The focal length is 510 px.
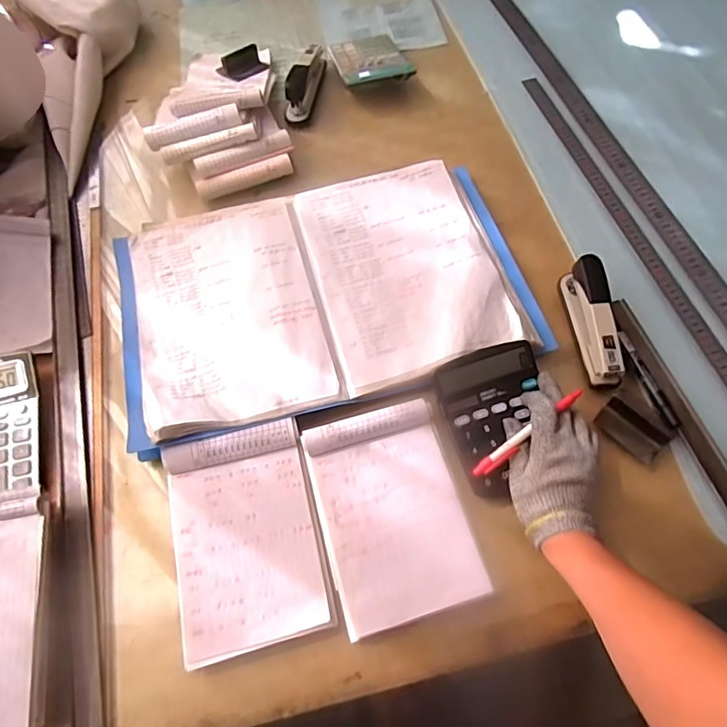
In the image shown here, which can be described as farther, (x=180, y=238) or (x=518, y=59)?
(x=518, y=59)

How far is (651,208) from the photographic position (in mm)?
682

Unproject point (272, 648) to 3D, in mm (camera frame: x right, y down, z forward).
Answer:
(-85, 265, 477)

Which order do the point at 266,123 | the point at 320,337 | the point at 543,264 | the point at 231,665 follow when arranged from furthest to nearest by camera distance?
the point at 266,123, the point at 543,264, the point at 320,337, the point at 231,665

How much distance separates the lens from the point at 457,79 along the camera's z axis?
831 mm

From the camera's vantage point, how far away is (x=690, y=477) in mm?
536

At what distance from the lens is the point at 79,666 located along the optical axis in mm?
464

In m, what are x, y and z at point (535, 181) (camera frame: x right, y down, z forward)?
(0.244, -0.258, 0.727)

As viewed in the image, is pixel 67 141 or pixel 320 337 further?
pixel 67 141

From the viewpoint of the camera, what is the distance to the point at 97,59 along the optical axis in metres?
0.816

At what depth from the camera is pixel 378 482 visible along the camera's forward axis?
0.524 meters

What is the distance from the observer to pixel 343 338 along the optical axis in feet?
1.943

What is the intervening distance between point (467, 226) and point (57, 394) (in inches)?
20.89

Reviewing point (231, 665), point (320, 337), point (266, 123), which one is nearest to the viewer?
point (231, 665)

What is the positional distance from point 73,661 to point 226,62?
32.32 inches

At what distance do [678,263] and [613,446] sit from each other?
0.892 feet

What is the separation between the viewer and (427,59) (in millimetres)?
854

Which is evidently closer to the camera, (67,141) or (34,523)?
(34,523)

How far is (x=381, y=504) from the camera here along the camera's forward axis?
0.515 m

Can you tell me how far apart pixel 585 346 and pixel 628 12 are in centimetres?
68.9

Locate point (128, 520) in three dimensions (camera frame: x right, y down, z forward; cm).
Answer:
(-24.1, 16.1, 52.5)

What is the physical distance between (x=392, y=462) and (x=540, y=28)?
2.681 ft

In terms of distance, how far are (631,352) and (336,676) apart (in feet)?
1.501
